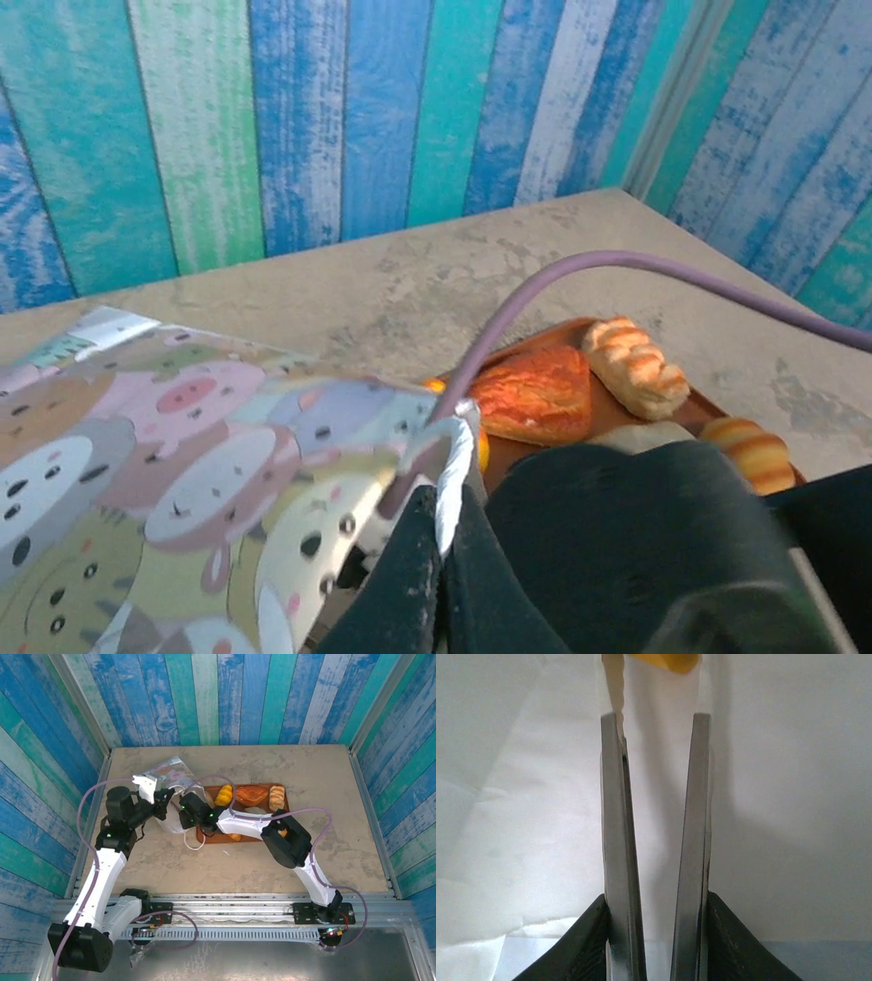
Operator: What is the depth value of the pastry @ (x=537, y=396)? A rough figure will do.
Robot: about 0.45m
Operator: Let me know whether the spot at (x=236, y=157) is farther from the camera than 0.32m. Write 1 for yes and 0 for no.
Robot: 1
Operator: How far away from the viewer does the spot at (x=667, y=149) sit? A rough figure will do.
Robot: about 0.88m
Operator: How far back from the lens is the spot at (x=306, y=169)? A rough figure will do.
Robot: about 0.58m
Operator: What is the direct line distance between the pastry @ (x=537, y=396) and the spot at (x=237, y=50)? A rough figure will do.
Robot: about 0.40m
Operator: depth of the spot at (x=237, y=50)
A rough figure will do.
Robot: about 0.47m
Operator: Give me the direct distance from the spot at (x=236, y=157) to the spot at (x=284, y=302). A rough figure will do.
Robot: about 0.15m
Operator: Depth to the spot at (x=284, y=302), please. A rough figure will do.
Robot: about 0.55m
